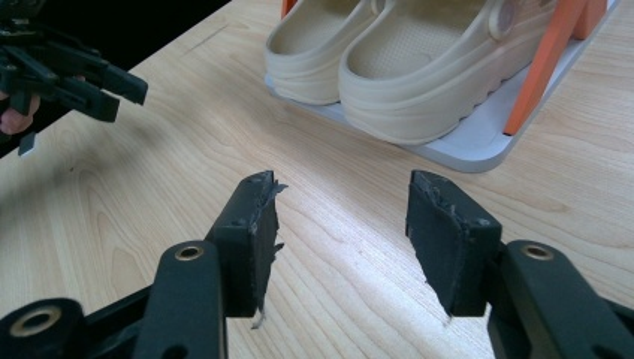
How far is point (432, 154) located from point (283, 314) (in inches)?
5.58

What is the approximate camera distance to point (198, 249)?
0.070 m

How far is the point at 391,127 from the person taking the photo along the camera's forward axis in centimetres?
21.1

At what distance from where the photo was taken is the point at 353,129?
269mm

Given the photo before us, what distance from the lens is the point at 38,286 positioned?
10.69 inches

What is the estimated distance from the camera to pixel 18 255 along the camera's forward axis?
305 millimetres

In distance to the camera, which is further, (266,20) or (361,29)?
(266,20)

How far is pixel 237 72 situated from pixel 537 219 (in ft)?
1.101

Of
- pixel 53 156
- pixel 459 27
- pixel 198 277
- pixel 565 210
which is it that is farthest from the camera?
pixel 53 156

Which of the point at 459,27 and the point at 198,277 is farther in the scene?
the point at 459,27

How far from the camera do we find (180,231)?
0.853 feet

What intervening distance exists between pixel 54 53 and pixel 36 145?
220mm

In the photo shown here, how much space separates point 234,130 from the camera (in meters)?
0.319

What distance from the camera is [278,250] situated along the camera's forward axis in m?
0.221

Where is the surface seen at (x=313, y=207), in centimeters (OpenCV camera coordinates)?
(-0.2, 2.0, 23.4)

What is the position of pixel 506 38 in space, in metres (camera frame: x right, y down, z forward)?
(0.122, -0.091, 0.207)

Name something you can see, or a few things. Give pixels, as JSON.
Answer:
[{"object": "clogs", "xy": [396, 68]}]

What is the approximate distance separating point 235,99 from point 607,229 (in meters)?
0.324
